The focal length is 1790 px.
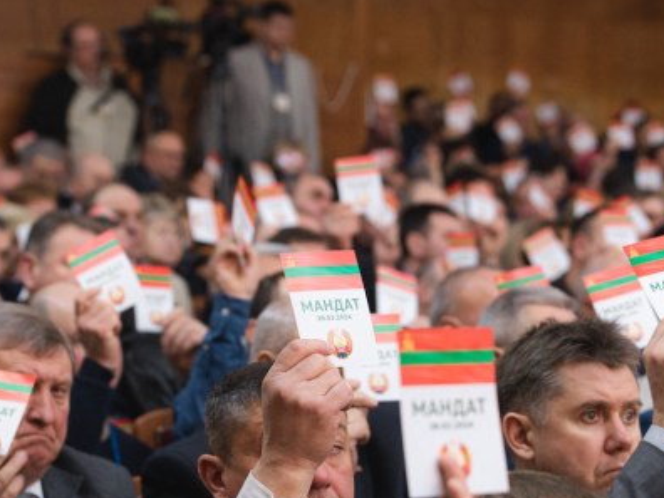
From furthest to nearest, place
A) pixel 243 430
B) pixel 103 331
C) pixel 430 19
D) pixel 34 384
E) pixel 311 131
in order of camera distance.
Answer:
pixel 430 19 > pixel 311 131 > pixel 103 331 > pixel 34 384 > pixel 243 430

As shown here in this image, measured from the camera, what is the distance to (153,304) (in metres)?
5.95

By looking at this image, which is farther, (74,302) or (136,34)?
(136,34)

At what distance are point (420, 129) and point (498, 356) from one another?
9.39 meters

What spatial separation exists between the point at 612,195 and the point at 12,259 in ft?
14.8

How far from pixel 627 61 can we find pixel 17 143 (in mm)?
8285

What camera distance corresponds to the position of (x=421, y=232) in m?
8.05

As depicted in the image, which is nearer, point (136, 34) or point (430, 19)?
point (136, 34)

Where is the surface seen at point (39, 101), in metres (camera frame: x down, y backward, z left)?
(-1.02, -12.36, 2.02)

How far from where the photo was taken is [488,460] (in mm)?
2317

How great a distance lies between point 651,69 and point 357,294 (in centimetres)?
1531

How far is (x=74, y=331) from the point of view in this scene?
5.44 metres

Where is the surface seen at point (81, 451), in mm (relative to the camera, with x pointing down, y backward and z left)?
(546, -4795, 675)

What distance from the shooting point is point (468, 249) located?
755cm

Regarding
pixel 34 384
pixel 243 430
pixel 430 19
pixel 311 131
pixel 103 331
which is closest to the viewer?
pixel 243 430

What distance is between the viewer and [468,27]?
1708 cm

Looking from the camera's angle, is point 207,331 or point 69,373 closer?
point 69,373

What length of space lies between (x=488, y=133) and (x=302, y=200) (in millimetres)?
5240

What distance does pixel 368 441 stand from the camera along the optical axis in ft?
14.8

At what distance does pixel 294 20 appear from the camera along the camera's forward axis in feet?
48.7

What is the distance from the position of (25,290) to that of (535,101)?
1135cm

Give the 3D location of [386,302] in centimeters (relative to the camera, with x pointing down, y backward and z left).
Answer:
(17, -570, -17)

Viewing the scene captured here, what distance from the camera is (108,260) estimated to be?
5161mm
